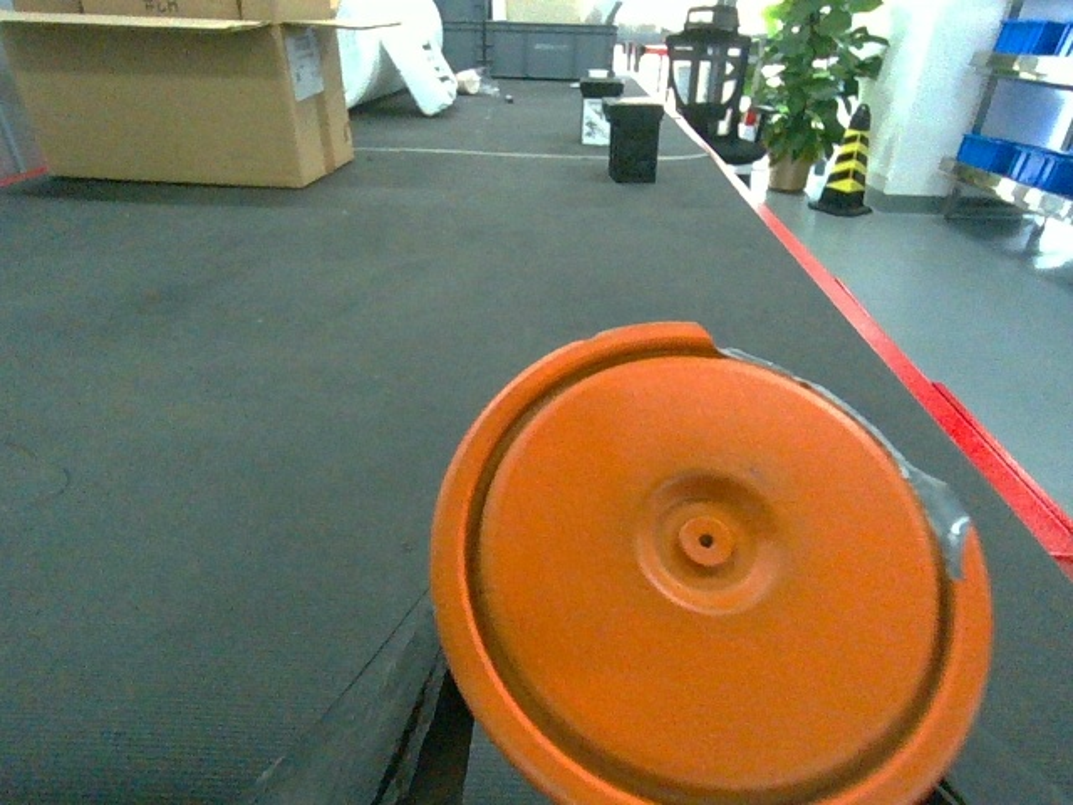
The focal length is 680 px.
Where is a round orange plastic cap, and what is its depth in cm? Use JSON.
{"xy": [698, 602], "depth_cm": 6.5}
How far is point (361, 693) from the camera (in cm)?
6.7
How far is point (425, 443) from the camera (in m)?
0.51
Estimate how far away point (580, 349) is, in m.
0.07
